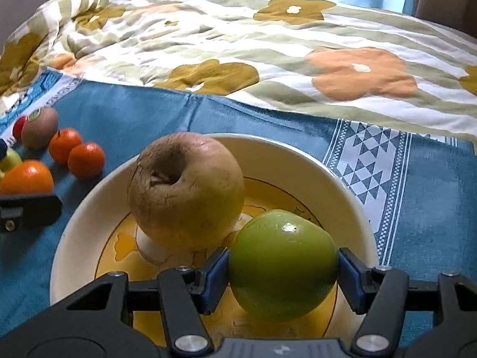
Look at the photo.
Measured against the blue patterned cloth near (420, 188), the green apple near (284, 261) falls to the left in the image.
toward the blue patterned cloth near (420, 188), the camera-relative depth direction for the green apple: farther
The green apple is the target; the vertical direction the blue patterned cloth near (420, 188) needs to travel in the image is down.
